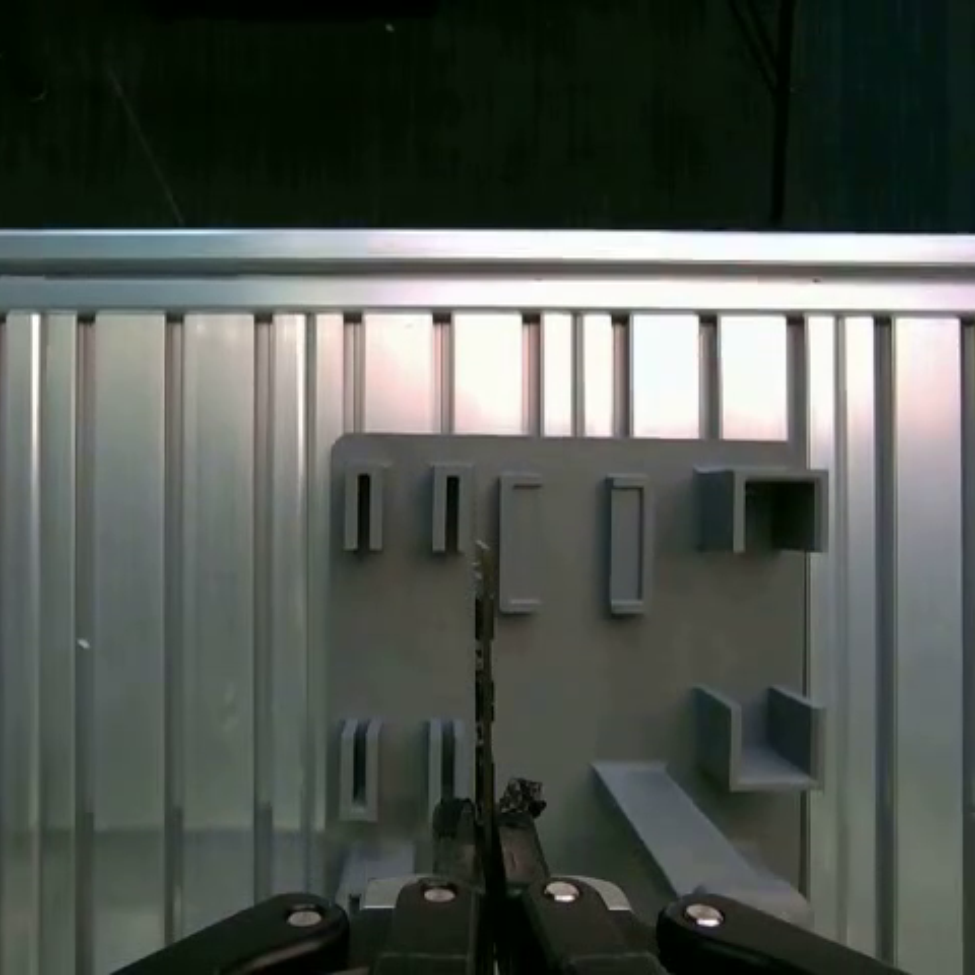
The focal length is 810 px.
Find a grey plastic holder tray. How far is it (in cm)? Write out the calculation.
Pixel: (651, 648)
Edge pixels: (327, 670), (798, 682)
Size in pixels = √((798 - 327)² + (682 - 670)²) = 471 px
Physical size ≈ 20.5 cm
Distance = focal length × physical size / size in pixels = 810 × 20.5 / 471 = 35.3 cm
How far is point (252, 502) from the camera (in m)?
0.353
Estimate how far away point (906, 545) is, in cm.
35.7
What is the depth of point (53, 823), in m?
0.351
